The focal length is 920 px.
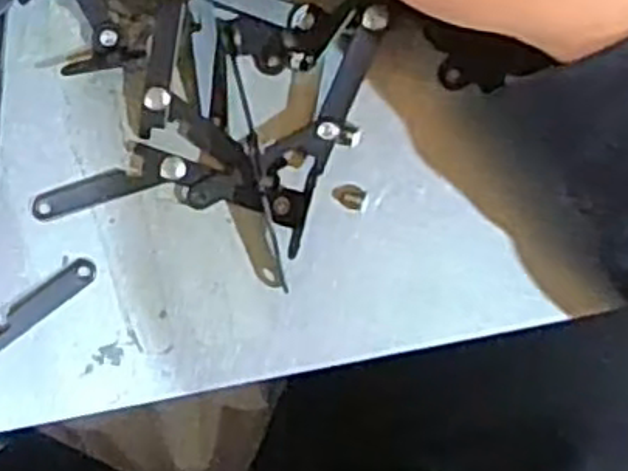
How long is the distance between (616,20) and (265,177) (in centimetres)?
10.9

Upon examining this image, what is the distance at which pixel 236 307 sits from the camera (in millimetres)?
309

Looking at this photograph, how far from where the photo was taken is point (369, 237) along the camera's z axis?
0.313 m

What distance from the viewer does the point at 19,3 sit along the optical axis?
11.57 inches

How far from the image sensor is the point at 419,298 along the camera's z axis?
31.4 cm

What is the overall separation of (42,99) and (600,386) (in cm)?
30.8

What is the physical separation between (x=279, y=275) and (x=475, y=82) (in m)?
0.086

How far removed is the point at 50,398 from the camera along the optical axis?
303 millimetres

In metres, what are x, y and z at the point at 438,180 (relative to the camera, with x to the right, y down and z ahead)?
(0.036, -0.018, 0.316)

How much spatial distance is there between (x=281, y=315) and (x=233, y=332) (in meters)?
0.017

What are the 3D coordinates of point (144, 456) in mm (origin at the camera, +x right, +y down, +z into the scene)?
(-115, 151, 622)

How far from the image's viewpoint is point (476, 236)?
31.9 cm

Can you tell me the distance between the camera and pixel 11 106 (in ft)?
0.972

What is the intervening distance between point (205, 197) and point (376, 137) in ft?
0.188

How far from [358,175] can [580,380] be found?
8.62 inches

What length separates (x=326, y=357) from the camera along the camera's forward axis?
1.027 ft

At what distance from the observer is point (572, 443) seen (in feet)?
1.595

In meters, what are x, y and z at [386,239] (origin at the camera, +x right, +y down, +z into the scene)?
(0.021, 0.001, 0.313)
